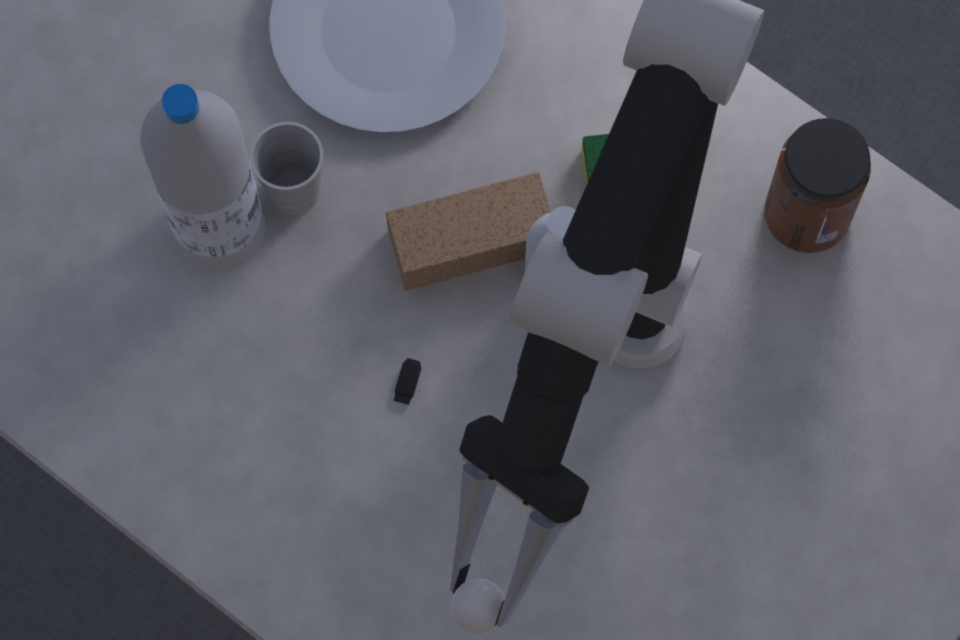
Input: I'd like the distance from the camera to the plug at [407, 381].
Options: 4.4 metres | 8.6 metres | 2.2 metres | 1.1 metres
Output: 2.2 metres
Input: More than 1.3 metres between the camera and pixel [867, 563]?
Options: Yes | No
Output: Yes
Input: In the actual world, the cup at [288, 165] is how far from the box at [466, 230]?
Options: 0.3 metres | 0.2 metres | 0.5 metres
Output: 0.2 metres
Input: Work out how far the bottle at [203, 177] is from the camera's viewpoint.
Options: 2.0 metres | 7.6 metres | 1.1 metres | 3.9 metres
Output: 2.0 metres
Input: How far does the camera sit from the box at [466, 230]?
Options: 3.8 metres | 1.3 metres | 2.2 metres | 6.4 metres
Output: 2.2 metres
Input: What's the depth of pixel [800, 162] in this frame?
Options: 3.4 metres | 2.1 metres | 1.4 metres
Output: 2.1 metres
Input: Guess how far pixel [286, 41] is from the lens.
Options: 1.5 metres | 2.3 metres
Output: 2.3 metres
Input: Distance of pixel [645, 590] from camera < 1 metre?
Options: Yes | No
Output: No
